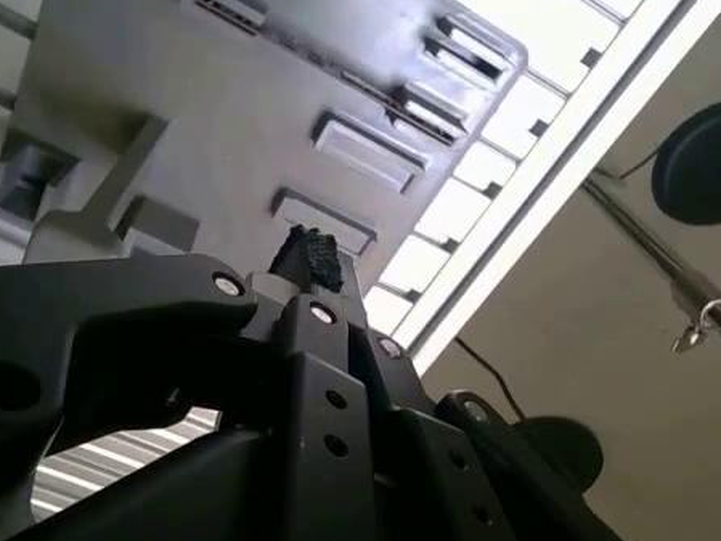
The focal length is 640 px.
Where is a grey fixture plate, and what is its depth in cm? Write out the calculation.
Pixel: (124, 53)
Opposite edges: (44, 7), (459, 157)
Size in the image = √((459 − 44)² + (157 − 7)²) = 441 px
Actual size ≈ 21.6 cm
Distance = focal length × actual size / size in the image = 640 × 21.6 / 441 = 31.3 cm
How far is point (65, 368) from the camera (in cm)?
7.4
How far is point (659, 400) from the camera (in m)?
1.48
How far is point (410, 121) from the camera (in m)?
0.31
